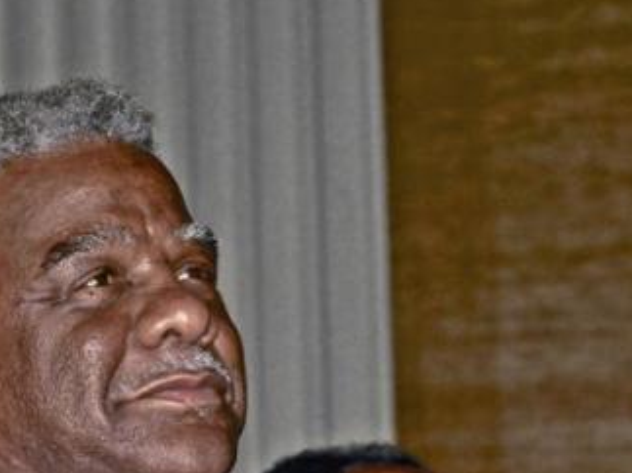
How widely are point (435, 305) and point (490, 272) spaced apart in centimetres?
12

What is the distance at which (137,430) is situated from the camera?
2.95 m

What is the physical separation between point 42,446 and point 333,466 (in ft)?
3.93

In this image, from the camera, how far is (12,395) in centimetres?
306

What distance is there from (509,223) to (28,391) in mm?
2544

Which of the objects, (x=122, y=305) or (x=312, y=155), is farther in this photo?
(x=312, y=155)

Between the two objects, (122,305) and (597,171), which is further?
(597,171)

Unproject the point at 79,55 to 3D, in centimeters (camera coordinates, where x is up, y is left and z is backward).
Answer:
(34, 45, -544)

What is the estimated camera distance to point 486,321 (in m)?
5.47

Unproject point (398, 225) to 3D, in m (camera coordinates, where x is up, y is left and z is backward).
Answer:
(0.02, -0.16, -5.53)

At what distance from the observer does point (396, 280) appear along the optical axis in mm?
5511

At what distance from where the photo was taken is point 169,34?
17.8 feet

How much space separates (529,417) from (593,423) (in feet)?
0.39

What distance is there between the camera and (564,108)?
5.51 m

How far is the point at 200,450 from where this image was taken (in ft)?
9.63

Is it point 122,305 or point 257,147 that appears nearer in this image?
point 122,305

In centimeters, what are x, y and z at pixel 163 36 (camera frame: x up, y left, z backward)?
(38, 29, -543)

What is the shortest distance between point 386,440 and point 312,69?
72 cm

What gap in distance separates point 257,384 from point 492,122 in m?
0.71

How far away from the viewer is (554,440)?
538cm

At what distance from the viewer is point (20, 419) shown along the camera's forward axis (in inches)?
120
